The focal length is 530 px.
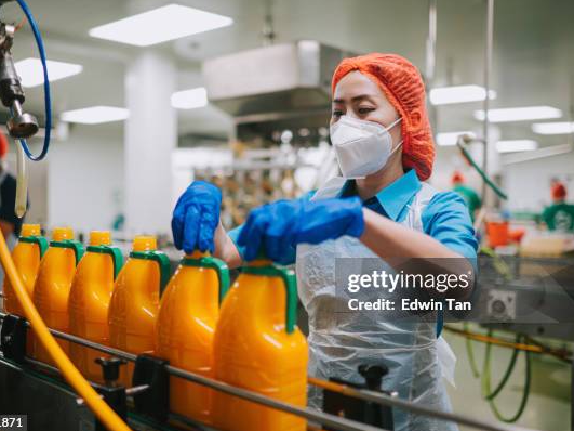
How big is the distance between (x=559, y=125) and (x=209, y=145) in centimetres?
696

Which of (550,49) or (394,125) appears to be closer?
(394,125)

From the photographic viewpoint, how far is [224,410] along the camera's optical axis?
2.22 ft

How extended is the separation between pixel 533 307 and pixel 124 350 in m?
1.69

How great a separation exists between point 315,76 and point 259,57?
1.23 ft

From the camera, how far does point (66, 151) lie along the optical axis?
34.6 feet

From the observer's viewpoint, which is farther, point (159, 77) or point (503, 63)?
point (503, 63)

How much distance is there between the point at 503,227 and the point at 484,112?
2385 millimetres

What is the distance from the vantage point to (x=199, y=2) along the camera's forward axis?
3.72 m

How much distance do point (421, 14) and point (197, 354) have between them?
4.01 meters

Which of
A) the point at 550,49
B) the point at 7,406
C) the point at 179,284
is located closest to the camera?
the point at 179,284

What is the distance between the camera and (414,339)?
3.34 ft

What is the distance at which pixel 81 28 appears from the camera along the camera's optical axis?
435 cm

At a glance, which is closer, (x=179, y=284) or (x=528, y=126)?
(x=179, y=284)

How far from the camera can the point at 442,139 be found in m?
11.1

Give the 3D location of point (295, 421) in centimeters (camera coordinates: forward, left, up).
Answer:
(66, -1, -26)

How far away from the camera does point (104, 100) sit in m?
7.61

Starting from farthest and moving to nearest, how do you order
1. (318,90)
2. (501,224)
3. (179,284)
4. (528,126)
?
(528,126), (501,224), (318,90), (179,284)

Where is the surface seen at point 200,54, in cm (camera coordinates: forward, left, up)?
(516, 85, 158)

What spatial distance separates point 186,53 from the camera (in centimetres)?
507

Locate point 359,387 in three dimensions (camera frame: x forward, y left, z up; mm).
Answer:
(628, -86, -204)

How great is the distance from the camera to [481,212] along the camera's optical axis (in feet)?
7.09

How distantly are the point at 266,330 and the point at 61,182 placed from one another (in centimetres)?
1088
